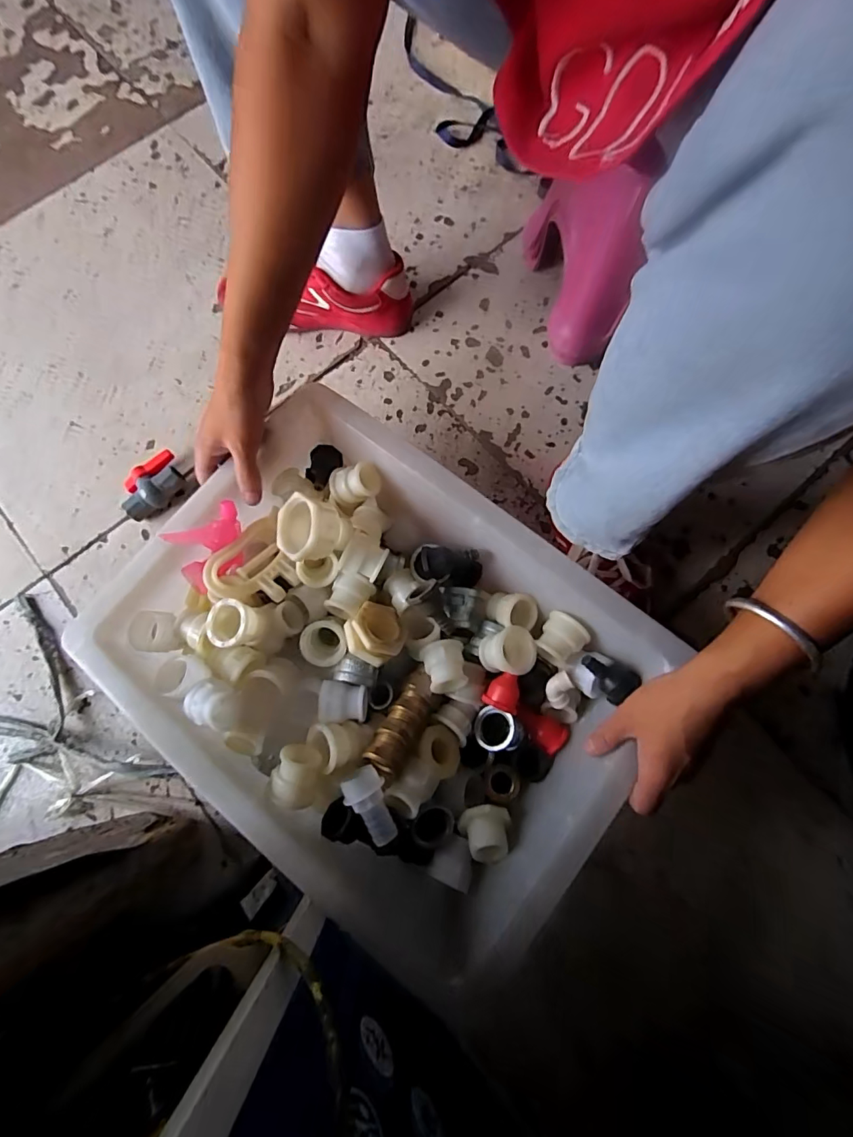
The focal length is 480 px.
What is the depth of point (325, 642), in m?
0.449
